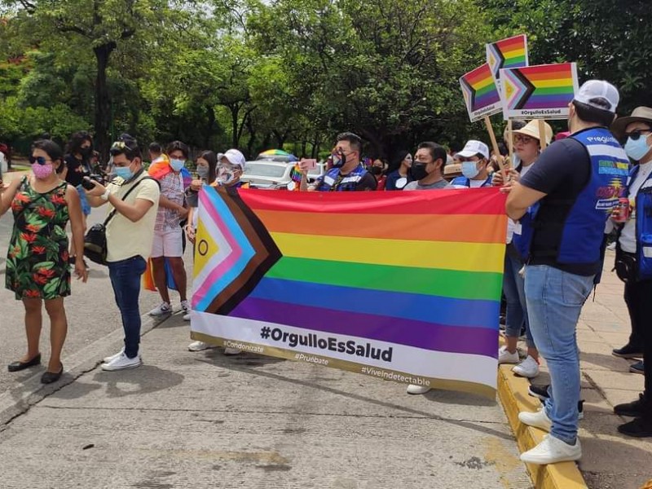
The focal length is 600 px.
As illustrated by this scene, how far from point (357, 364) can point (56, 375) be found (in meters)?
2.27

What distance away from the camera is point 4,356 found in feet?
16.6

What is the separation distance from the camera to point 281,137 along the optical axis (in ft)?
143

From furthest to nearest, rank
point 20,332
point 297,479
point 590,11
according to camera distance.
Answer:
point 590,11 → point 20,332 → point 297,479

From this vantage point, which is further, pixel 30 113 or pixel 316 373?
pixel 30 113

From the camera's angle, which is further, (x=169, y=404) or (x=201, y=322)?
(x=201, y=322)

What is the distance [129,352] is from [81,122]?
34.0 metres

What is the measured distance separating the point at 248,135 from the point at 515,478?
47384mm

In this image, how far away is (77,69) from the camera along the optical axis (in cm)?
3666

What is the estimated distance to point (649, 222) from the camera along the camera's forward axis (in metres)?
3.63

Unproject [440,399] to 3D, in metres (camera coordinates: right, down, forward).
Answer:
(0.82, 1.12, 4.32)

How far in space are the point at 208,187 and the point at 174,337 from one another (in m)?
1.60

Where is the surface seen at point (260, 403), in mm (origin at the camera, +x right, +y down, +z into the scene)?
(-458, 1111, 4191)

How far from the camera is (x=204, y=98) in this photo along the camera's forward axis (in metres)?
33.1

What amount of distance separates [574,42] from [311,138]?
33.9 meters

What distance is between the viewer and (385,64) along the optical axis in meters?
19.1

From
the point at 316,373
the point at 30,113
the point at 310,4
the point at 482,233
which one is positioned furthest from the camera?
the point at 30,113

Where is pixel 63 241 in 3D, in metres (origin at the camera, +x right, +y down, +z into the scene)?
(-1.99, -0.02, 4.56)

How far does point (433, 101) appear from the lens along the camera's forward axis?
1902cm

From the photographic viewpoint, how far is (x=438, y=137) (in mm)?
25562

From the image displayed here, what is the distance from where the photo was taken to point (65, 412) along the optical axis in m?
4.02

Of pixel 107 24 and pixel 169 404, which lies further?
pixel 107 24

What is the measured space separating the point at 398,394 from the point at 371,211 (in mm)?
1354
